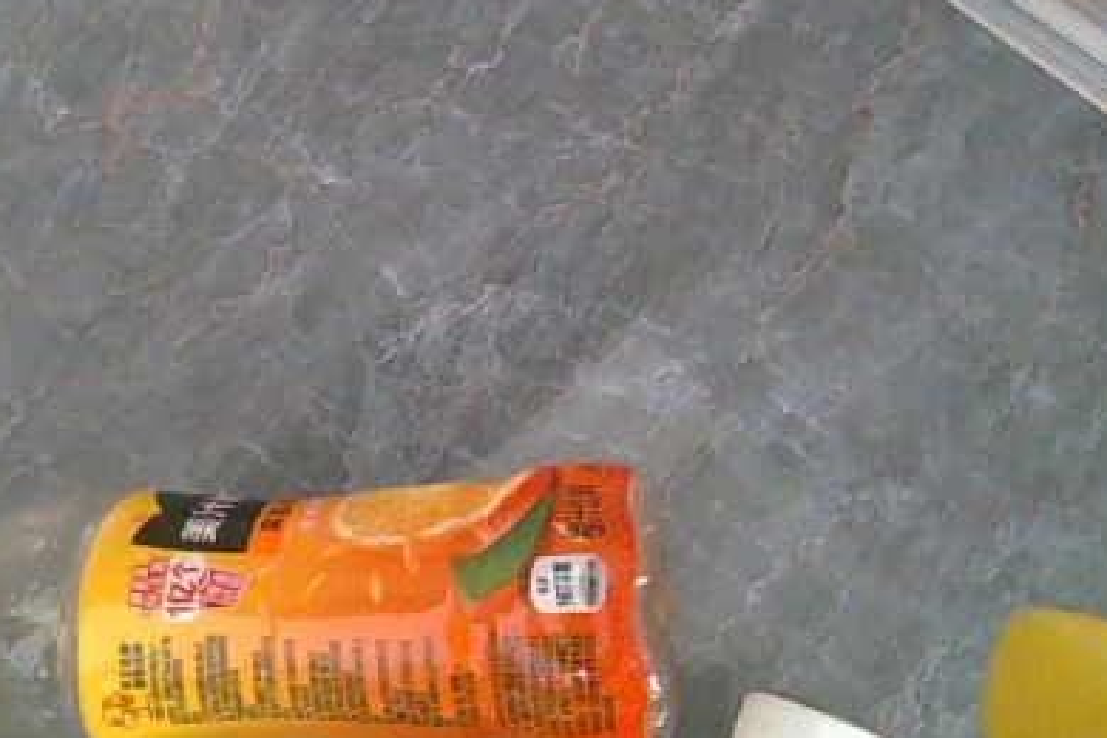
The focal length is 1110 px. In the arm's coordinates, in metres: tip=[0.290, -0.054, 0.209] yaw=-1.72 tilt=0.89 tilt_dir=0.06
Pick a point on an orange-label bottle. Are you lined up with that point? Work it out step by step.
Orange-label bottle: at (461, 617)
Where the gripper would land if lowered vertically: (609, 690)
Error right in the image: about -0.028 m
Error up in the image: about 0.014 m
Image right, in the arm's axes = (cos(yaw), sin(yaw)) = (cos(-1.72), sin(-1.72)) = (-0.149, -0.989)
Image up, in the arm's axes = (-sin(yaw), cos(yaw)) = (0.989, -0.149)
Move = error right * image right + error up * image up = -0.028 * (-0.149, -0.989) + 0.014 * (0.989, -0.149) = (0.018, 0.026) m
New position = tip + move = (0.290, -0.054) + (0.018, 0.026) = (0.308, -0.028) m
Distance to move = sqrt(0.018^2 + 0.026^2) = 0.032 m
Lined up (within 0.02 m)? 0.032 >= 0.02, so no
